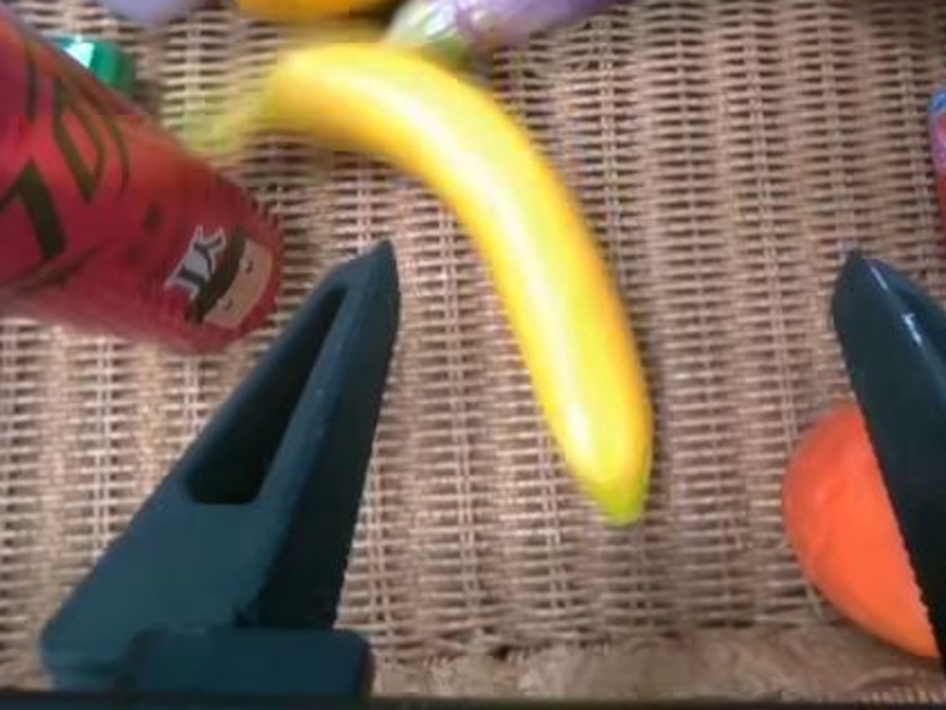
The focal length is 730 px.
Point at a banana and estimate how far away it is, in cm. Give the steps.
Pixel: (357, 93)
Opposite edges: (315, 43), (652, 422)
Size in the image = √((652 - 315)² + (422 - 43)²) = 507 px
Physical size ≈ 16.1 cm
Distance = focal length · physical size / size in the image = 730 · 16.1 / 507 = 23.2 cm
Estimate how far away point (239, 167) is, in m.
0.254
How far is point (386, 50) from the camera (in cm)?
23.8
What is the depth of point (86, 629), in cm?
6.4
